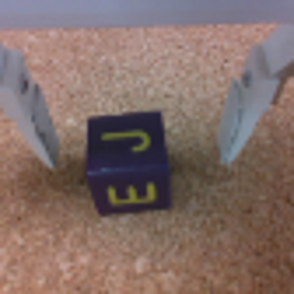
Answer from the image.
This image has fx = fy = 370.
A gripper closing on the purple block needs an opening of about 32 millimetres.
